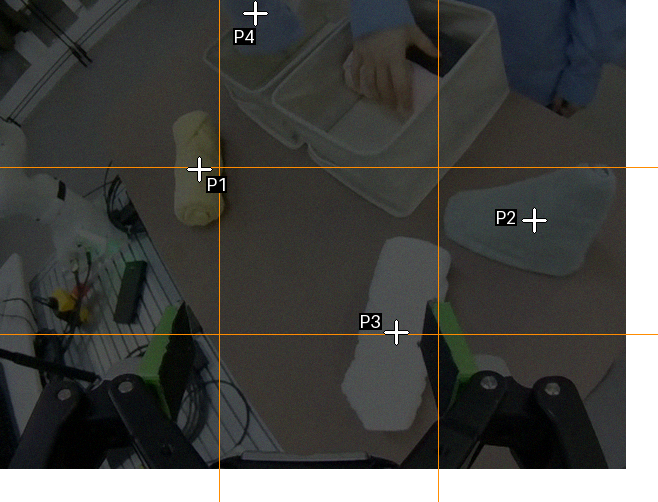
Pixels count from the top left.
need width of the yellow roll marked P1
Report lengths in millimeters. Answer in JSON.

{"result_mm": 86}

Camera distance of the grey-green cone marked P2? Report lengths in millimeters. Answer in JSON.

{"result_mm": 378}

